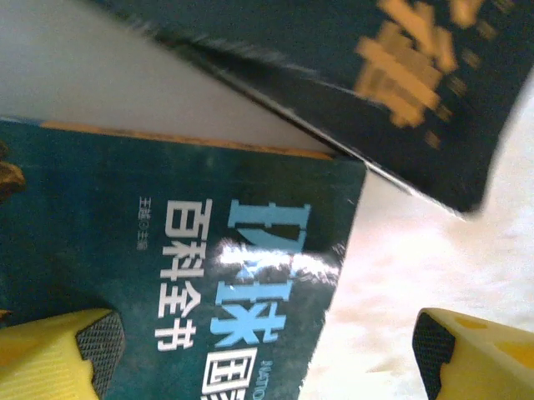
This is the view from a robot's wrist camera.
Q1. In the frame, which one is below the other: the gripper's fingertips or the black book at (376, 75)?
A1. the gripper's fingertips

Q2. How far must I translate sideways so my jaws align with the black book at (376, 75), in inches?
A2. 1.1 in to the right

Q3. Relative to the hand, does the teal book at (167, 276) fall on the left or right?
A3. left

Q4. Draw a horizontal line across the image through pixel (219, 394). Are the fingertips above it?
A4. yes

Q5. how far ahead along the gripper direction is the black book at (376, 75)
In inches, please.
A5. 0.8 in

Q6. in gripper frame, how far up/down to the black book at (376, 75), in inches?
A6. 2.5 in up

